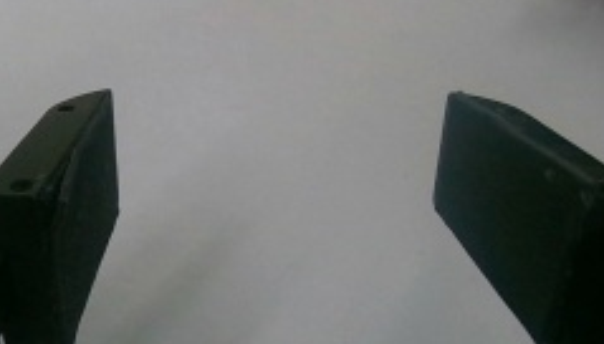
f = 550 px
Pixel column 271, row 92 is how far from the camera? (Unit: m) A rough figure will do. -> ~0.20 meters.
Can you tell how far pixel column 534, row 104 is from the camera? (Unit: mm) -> ~251 millimeters.
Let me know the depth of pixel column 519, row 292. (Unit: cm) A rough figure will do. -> ~9 centimeters.
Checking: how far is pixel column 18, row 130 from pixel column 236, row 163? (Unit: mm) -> ~69 millimeters.
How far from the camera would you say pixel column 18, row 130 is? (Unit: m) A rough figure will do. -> ~0.16 meters.
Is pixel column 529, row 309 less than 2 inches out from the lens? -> No.
